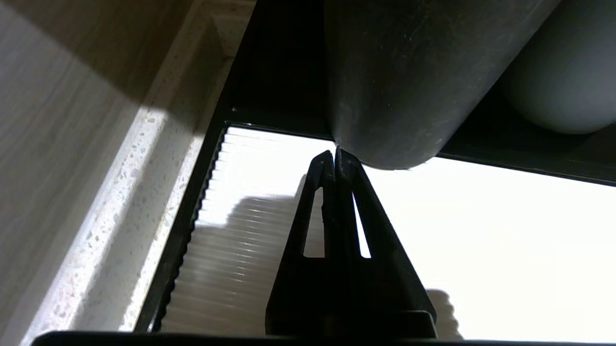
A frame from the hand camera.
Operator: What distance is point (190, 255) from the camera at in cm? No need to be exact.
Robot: 13 cm.
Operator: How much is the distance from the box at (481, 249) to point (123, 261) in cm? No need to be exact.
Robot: 18 cm.
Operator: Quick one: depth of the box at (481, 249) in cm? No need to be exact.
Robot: 13 cm.
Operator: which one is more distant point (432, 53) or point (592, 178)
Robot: Point (592, 178).
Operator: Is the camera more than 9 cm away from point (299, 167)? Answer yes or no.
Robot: Yes.
